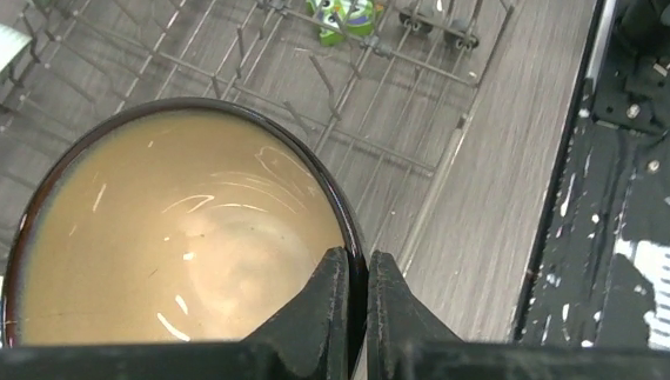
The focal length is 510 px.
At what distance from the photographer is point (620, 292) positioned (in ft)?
1.386

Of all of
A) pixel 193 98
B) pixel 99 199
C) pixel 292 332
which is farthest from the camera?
pixel 99 199

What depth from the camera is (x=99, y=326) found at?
0.192 m

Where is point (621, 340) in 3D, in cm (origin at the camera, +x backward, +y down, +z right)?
(-41.2, 12.7, 24.2)

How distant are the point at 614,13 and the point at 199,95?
0.417 metres

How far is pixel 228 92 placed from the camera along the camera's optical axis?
0.511 meters

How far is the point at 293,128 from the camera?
49.8 centimetres

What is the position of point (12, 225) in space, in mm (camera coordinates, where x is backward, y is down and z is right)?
(-495, 34, -305)

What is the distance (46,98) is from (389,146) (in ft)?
1.148

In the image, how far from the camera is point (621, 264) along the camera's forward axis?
42.8 centimetres

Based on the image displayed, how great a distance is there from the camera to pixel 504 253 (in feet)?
1.460

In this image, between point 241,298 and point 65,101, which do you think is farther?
point 65,101

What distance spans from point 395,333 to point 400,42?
0.458 meters

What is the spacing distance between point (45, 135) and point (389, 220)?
1.148ft

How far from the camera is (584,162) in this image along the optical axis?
0.458m

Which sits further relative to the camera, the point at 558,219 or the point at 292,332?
the point at 558,219

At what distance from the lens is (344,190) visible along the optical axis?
18.73 inches
